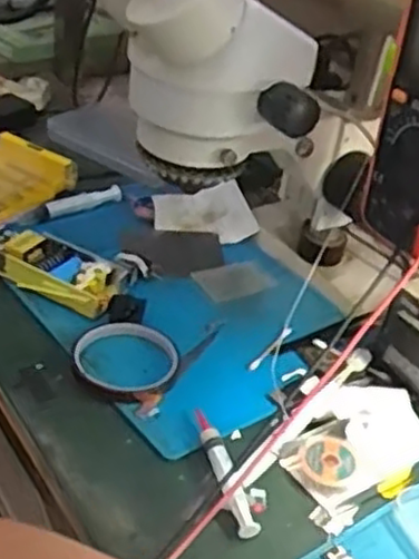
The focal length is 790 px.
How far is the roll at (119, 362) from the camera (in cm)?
63.7
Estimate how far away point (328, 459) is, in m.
0.57
